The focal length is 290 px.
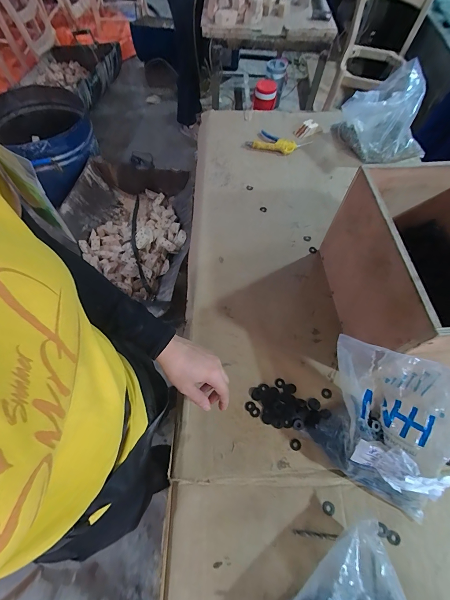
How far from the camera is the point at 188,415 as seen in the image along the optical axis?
1.705 ft

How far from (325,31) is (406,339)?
5.108 ft

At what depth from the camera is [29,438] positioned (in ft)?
0.57

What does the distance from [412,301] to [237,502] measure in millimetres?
406

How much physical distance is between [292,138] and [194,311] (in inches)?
27.31

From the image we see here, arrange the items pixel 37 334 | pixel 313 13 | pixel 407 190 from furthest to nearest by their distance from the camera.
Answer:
pixel 313 13, pixel 407 190, pixel 37 334

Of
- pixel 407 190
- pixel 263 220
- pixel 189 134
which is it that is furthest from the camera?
pixel 189 134

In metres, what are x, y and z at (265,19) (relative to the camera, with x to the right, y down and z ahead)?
(0.208, -1.429, 1.473)

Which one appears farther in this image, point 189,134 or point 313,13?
point 189,134

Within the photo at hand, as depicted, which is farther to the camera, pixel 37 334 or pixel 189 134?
pixel 189 134

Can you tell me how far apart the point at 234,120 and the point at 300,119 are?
217 mm

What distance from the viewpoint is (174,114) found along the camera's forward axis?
2.48 metres

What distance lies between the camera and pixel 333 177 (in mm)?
830

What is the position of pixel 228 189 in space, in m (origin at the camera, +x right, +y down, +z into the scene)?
(0.012, -0.312, 0.814)

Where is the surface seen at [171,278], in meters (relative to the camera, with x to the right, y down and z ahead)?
(-0.280, -0.112, 1.531)

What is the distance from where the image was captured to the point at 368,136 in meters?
0.86

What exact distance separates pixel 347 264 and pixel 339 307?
95 mm

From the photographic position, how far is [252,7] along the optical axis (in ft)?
4.66

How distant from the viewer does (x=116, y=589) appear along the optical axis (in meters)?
0.99

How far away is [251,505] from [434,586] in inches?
11.41

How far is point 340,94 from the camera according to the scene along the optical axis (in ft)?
6.08

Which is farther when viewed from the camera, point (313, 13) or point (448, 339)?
point (313, 13)

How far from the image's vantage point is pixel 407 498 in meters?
0.43
